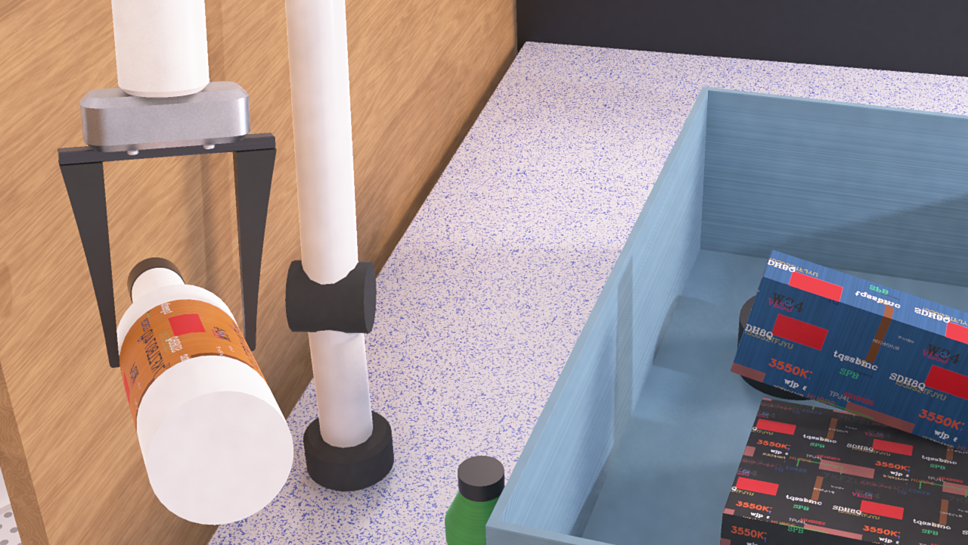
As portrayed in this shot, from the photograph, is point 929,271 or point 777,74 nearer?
point 929,271

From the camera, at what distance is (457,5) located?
1573 millimetres

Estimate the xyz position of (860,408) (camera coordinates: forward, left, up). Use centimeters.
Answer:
(103.8, -27.0, -9.7)

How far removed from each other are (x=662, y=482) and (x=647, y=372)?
134mm

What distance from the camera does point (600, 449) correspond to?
1.072 m

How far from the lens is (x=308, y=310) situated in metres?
1.030

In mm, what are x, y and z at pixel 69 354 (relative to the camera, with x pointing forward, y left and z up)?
(879, 252, -50)

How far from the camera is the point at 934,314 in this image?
3.287 ft

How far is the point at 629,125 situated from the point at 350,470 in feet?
2.167

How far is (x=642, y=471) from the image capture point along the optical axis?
43.88 inches

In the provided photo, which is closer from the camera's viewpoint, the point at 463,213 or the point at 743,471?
the point at 743,471

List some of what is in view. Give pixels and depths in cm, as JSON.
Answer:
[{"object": "bottle", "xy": [199, 400], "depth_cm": 58.4}]

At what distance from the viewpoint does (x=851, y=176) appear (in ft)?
4.239

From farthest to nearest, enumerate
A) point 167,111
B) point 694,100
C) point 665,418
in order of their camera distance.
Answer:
point 694,100 → point 665,418 → point 167,111

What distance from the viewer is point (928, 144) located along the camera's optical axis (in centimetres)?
125.3

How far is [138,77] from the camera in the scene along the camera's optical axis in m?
0.635

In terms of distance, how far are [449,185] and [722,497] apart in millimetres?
545

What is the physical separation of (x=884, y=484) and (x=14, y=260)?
0.586 m
